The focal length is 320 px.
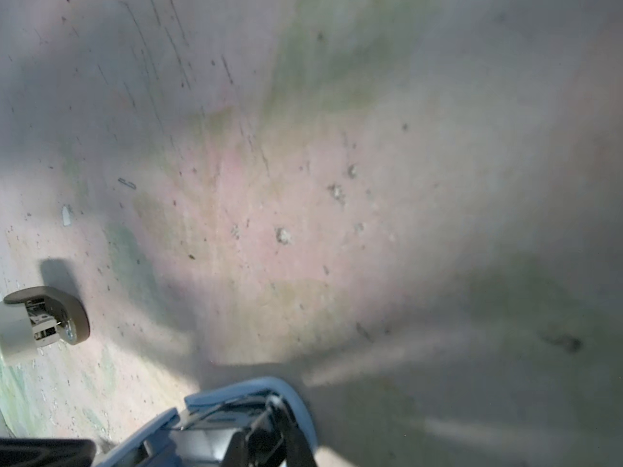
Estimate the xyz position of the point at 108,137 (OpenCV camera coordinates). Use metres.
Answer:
(-0.084, -0.037, 0.126)

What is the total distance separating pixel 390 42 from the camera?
6.9 centimetres

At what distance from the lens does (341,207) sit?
80mm

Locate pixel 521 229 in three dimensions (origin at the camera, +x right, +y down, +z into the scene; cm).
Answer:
(3.6, 0.0, 6.3)

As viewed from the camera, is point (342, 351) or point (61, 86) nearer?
point (342, 351)

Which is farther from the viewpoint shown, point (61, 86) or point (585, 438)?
point (61, 86)

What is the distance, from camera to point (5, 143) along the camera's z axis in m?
0.19

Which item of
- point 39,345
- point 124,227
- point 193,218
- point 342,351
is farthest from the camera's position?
point 39,345

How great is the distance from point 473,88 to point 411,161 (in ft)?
0.05

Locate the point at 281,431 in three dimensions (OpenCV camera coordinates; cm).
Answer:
(-1.0, 5.7, 9.4)

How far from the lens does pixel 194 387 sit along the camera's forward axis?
0.413ft

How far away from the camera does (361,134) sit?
0.245 feet

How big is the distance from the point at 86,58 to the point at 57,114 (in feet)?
0.13

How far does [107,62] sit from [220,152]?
66mm

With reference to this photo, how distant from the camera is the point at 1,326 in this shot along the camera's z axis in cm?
14.6

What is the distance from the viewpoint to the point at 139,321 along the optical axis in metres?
0.14

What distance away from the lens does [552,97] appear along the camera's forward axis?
0.06 m

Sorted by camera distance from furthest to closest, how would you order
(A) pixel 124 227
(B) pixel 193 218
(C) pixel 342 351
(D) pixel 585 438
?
(A) pixel 124 227 → (B) pixel 193 218 → (C) pixel 342 351 → (D) pixel 585 438

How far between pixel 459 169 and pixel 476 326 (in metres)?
0.03

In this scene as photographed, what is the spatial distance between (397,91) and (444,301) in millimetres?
41

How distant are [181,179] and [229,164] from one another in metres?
0.02

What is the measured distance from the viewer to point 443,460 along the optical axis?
7.7 cm

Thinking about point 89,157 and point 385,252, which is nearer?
point 385,252
